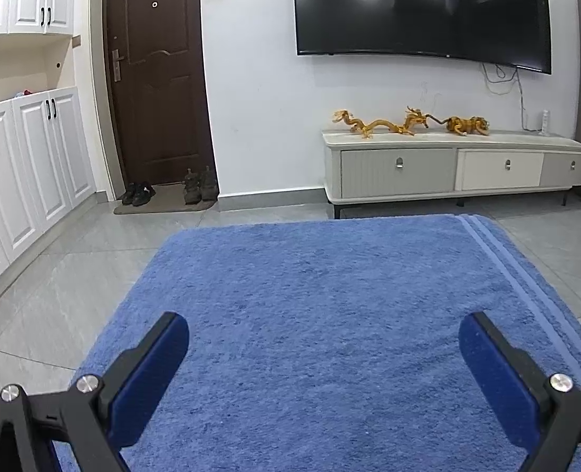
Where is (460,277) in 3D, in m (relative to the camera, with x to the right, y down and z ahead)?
(0.221, 0.057, 0.380)

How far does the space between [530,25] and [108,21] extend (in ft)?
9.475

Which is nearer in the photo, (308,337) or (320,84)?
(308,337)

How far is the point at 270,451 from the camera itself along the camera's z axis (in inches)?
8.59

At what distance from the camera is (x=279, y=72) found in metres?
1.484

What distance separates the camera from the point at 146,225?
1785 mm

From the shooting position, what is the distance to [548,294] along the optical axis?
31.6cm

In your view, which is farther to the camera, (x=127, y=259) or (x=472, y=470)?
(x=127, y=259)

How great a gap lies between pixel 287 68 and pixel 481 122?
106.6cm

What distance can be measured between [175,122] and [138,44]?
69.1cm

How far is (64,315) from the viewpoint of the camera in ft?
3.548

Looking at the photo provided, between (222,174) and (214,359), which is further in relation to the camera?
(222,174)

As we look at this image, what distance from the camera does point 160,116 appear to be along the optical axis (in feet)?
7.013

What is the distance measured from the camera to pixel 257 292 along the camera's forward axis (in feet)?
1.338

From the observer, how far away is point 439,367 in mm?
268

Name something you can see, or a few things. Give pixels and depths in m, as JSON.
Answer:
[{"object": "blue towel", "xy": [329, 339], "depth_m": 0.326}]

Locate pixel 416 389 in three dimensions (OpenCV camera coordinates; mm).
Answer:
(109, 140, 251)

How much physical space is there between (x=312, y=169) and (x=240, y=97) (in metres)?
0.547
